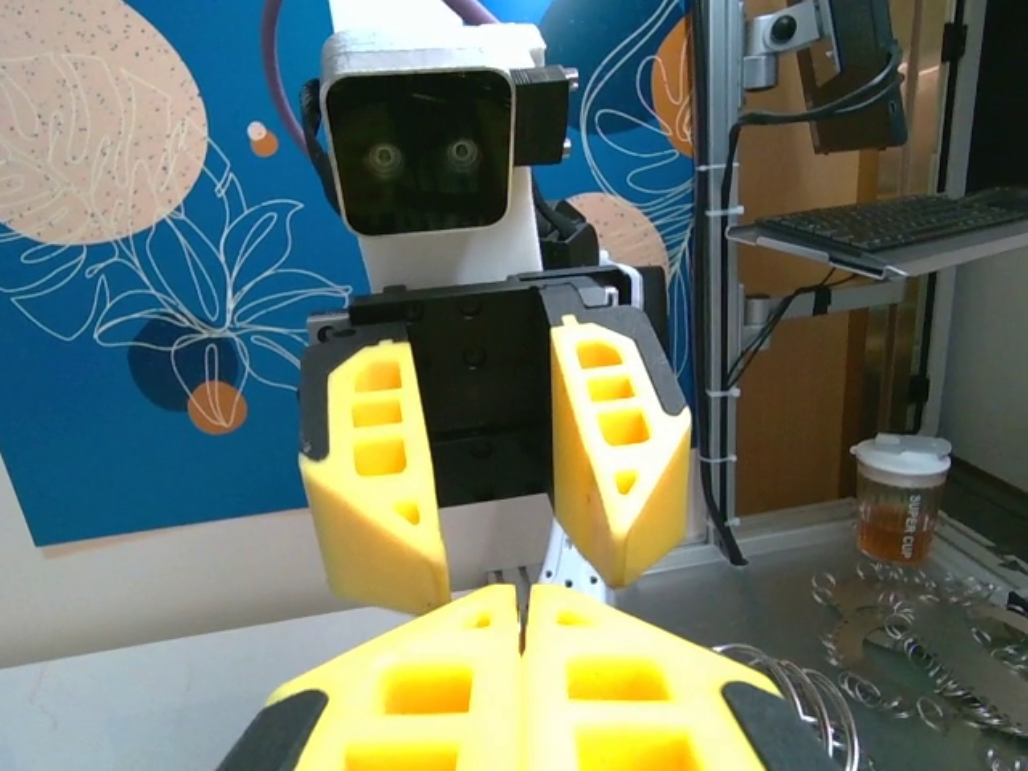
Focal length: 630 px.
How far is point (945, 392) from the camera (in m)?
2.44
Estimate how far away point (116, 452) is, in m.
0.68
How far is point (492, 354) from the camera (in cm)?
18.0
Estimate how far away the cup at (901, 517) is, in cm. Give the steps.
Physical span ≈ 14.5 cm
Edges: (901, 436), (901, 564)
Span in the image = 564 - 436 = 128 px
Depth = focal length · physical span / span in the image = 630 · 14.5 / 128 = 71.4 cm
